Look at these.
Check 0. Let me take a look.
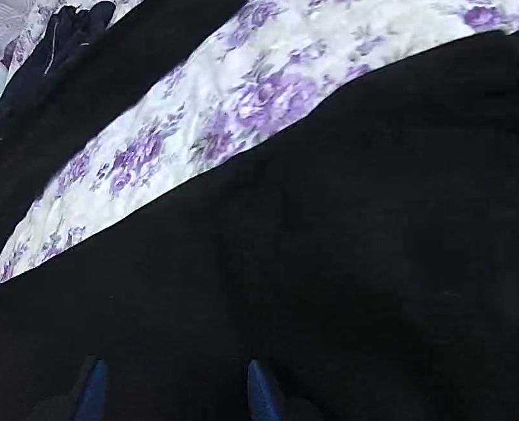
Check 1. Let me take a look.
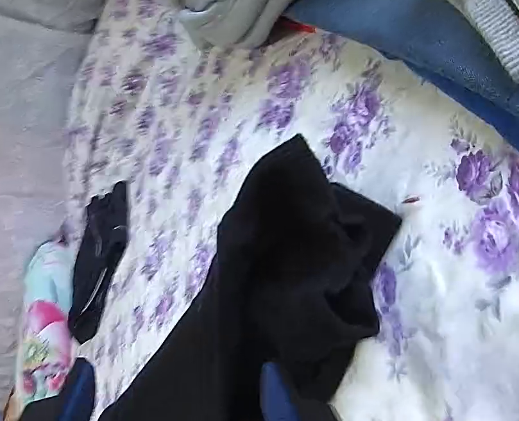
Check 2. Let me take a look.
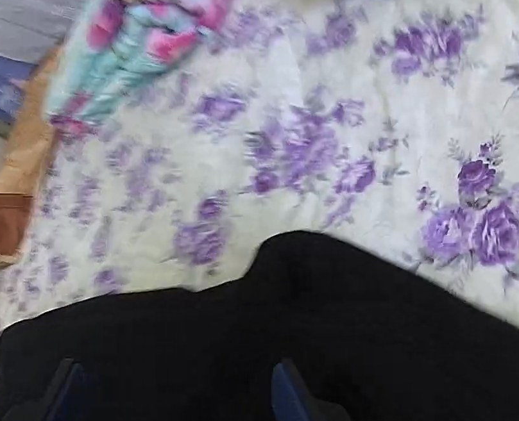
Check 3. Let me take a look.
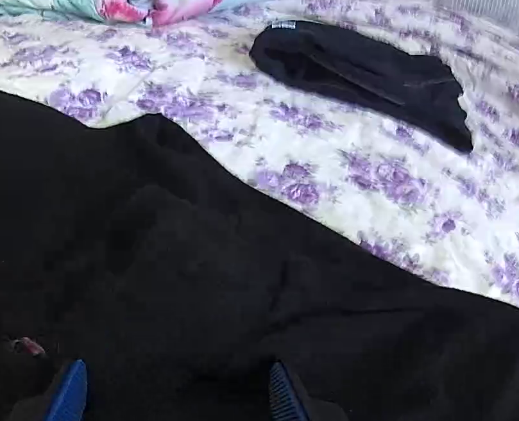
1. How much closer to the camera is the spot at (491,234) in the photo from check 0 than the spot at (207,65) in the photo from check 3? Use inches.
11.2 inches.
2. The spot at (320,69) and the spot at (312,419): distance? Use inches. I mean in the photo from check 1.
Approx. 8.3 inches.
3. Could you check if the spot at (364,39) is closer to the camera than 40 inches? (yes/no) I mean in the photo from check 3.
Yes.
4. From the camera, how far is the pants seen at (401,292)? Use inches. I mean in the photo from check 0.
Approx. 3.7 inches.
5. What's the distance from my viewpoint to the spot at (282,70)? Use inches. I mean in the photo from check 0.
Approx. 6.8 inches.
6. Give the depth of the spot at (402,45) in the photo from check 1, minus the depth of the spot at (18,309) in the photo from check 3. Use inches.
1.4 inches.
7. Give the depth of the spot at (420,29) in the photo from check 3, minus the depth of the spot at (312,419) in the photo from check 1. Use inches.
19.9 inches.
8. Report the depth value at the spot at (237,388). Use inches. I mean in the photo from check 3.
Approx. 4.4 inches.
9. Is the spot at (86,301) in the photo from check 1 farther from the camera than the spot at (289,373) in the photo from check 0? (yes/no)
Yes.
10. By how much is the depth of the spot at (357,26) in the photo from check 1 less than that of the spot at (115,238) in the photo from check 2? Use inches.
5.9 inches.
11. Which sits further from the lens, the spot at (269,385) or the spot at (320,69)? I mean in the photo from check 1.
The spot at (320,69).
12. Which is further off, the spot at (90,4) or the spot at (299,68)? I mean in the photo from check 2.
The spot at (90,4).
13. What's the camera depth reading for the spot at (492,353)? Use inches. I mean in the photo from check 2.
Approx. 4.1 inches.
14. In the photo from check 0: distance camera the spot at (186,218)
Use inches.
Approx. 6.1 inches.
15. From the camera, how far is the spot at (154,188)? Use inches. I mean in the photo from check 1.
Approx. 21.3 inches.
